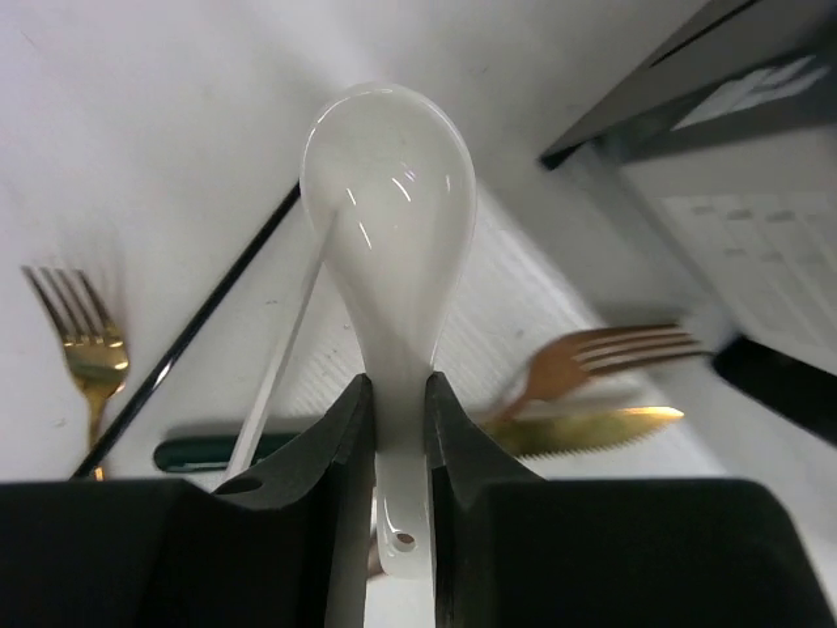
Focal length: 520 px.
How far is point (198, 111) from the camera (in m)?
0.176
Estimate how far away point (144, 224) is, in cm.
18.5
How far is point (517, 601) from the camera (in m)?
0.029
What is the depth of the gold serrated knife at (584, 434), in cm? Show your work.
Physical span: about 1.7 cm
Endpoints: (581, 409), (587, 452)
Apparent span = sqrt((587 - 581)^2 + (452 - 409)^2) = 43 px
Distance = focal length * physical span / apparent span = 520 * 1.7 / 43 = 20.6 cm
